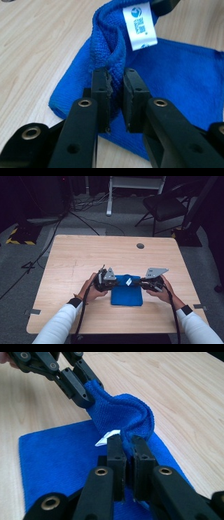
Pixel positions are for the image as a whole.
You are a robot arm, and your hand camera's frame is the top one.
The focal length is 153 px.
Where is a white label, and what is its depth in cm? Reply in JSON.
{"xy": [138, 24], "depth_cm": 12.3}
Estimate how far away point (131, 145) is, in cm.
14.1
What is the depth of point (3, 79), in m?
0.205
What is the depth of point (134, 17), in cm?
12.2
